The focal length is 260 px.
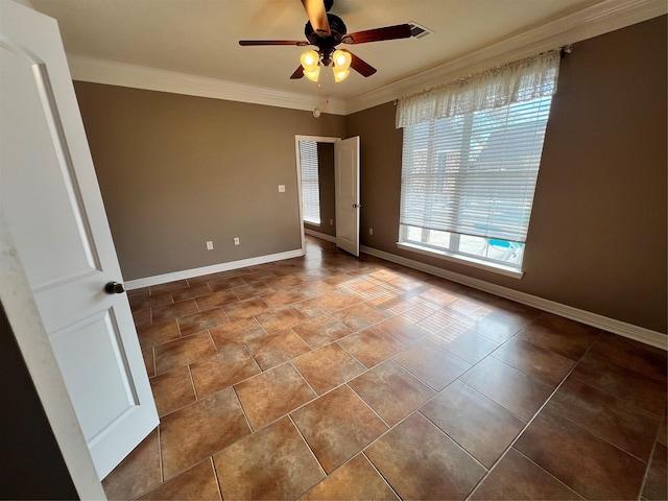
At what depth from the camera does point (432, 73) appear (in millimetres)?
3186

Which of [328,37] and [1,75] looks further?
[328,37]

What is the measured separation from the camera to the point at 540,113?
96.6 inches

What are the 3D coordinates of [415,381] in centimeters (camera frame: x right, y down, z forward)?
(56, 90, 180)

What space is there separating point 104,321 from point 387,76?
3847 millimetres

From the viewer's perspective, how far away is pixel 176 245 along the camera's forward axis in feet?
11.9

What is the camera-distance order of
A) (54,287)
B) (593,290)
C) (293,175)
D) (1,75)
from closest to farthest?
(1,75)
(54,287)
(593,290)
(293,175)

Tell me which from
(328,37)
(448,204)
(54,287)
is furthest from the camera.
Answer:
(448,204)

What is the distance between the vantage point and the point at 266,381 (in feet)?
5.96

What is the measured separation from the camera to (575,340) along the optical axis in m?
2.21

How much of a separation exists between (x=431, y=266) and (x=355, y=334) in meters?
1.94

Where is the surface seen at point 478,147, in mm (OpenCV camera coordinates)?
(1621, -1153, 2938)

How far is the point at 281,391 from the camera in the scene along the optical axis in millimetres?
1727

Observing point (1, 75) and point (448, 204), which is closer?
point (1, 75)

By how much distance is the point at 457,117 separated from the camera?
3.09 meters

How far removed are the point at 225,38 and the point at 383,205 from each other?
9.49 ft

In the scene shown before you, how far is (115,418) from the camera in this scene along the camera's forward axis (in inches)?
50.4

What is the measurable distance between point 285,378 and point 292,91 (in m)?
3.93

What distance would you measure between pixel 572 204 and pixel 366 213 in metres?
2.79

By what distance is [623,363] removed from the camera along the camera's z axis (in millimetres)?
1935

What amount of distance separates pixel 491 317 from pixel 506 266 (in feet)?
2.54

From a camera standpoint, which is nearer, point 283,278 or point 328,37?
point 328,37

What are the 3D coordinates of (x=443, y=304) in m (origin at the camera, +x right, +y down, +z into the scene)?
(1.19, 0.59, 2.87)
